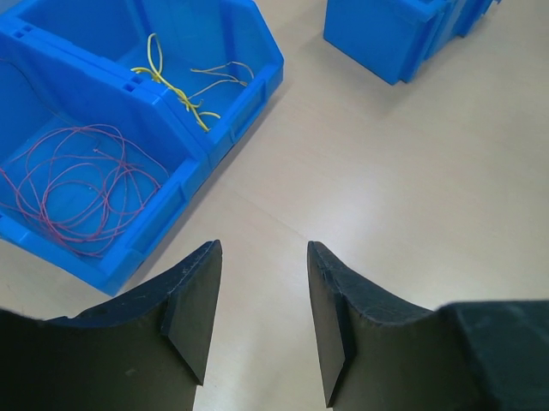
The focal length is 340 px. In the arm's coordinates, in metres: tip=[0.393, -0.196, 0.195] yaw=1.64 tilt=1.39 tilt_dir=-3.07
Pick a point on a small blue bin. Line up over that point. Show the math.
Small blue bin: at (82, 94)
Where the gripper would land: (274, 322)
Gap right in the image ≈ -0.192 m
Gap up in the image ≈ 0.207 m
Image right, in the arm's axes = (cos(yaw), sin(yaw)) = (cos(1.64), sin(1.64)) = (-0.069, 0.998)
Image up, in the arm's axes = (-sin(yaw), cos(yaw)) = (-0.998, -0.069)
Move = gap right × image right + gap up × image up = -0.192 × (-0.069, 0.998) + 0.207 × (-0.998, -0.069) = (-0.193, -0.206) m
Target = tip + move = (0.393, -0.196) + (-0.193, -0.206) = (0.200, -0.402) m
Distance to move = √((-0.193)² + (-0.206)²) = 0.282 m
Lined up already (within 0.02 m)? 0.282 ≥ 0.02, so no
